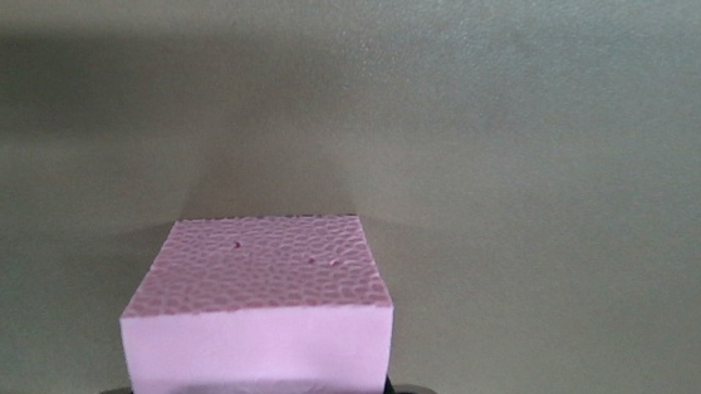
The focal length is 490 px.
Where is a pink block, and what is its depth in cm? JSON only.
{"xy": [255, 324], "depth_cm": 10.4}
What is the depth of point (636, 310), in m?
0.175
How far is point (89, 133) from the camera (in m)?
0.152
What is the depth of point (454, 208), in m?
0.162
